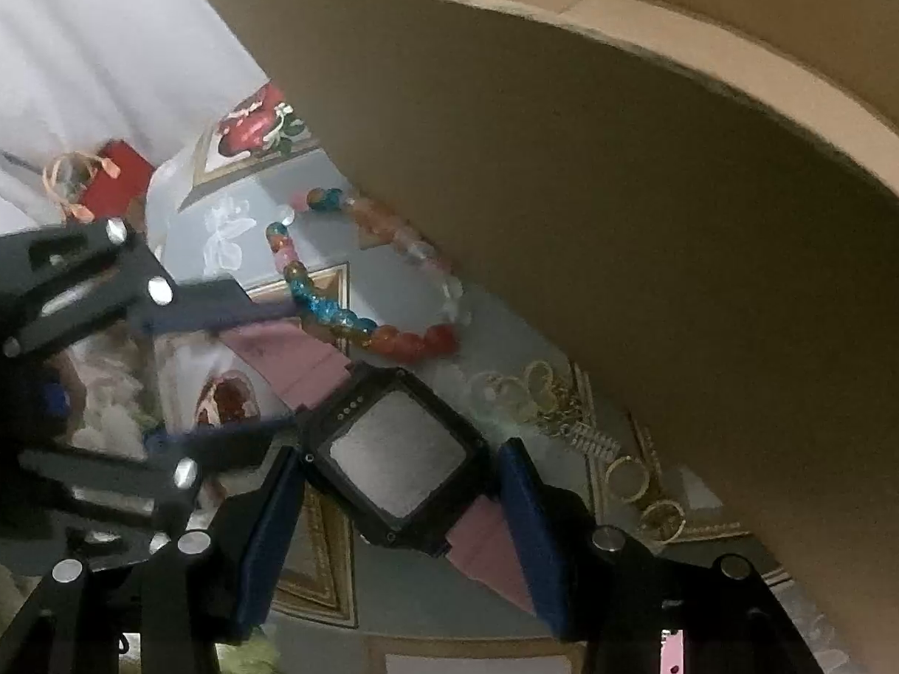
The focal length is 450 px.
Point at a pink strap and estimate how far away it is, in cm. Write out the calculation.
Location: (301, 367)
Endpoints: (263, 376), (306, 333)
Apparent size = sqrt((306 - 263)^2 + (376 - 333)^2) = 61 px
True size: about 1.9 cm
Distance from the camera = focal length * true size / apparent size = 450 * 1.9 / 61 = 14.0 cm
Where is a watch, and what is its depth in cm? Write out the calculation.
Location: (408, 467)
Endpoints: (342, 502), (451, 408)
Apparent size = sqrt((451 - 342)^2 + (502 - 408)^2) = 144 px
True size: about 3.8 cm
Distance from the camera = focal length * true size / apparent size = 450 * 3.8 / 144 = 11.9 cm
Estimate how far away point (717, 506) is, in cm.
9.1
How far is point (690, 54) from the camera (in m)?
0.140
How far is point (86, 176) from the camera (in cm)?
84.2
